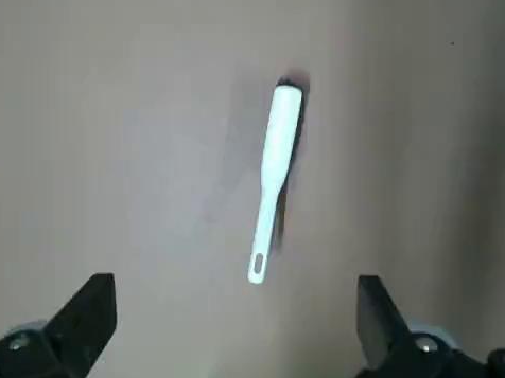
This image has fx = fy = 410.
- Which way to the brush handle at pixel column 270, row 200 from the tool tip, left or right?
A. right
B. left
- A
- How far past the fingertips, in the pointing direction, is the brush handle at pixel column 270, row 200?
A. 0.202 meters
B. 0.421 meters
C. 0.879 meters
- B
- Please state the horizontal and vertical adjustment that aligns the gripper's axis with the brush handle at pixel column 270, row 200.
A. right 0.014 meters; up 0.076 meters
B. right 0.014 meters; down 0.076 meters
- B
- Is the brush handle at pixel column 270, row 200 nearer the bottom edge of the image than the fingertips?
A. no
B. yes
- A
